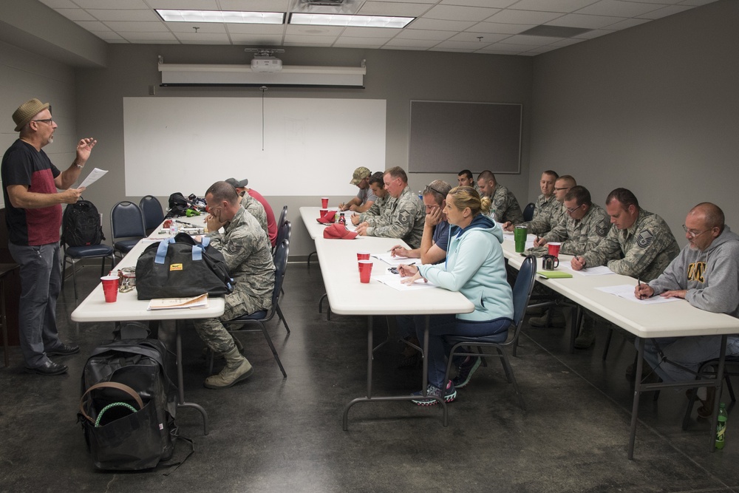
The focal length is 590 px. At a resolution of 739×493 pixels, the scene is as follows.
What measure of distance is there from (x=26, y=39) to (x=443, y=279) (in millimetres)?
4459

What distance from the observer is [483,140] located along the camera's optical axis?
324 inches

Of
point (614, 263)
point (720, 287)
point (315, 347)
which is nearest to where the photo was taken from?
point (720, 287)

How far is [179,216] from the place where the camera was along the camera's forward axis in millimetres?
6609

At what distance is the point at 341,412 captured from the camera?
348cm

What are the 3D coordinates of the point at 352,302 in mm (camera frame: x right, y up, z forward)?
(-89, -289, 3051)

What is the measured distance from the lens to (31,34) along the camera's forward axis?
5035 mm

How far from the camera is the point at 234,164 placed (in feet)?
25.7

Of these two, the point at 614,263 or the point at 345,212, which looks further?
the point at 345,212

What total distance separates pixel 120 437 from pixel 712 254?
3094 millimetres

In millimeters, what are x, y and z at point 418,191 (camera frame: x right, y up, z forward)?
(682, 769, 8211)

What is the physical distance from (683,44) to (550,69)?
2.47 metres

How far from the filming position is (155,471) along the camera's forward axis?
2820 millimetres

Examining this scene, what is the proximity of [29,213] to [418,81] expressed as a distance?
5.43 meters

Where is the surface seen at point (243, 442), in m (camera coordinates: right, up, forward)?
(-0.66, -1.03, 3.12)

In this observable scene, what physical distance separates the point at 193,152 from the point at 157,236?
282 centimetres

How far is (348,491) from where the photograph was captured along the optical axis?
268 centimetres

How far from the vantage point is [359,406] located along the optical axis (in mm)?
3557

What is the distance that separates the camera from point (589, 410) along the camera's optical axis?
3.54 metres

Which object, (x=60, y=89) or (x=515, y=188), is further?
(x=515, y=188)

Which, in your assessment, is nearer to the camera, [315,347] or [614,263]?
[614,263]

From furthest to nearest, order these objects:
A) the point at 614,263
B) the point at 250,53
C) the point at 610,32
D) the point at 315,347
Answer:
the point at 250,53 → the point at 610,32 → the point at 315,347 → the point at 614,263

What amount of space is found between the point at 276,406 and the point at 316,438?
470 mm
